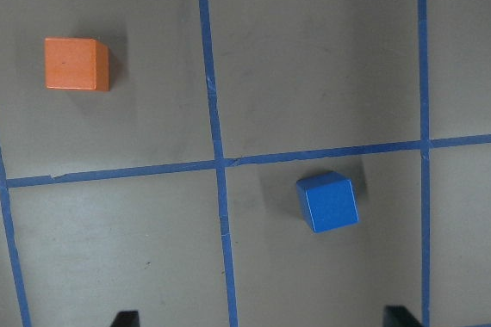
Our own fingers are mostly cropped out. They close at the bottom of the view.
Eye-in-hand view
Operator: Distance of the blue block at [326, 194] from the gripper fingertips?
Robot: Straight-line range from the fingertips to the blue block at [326, 194]: 27.0 centimeters.
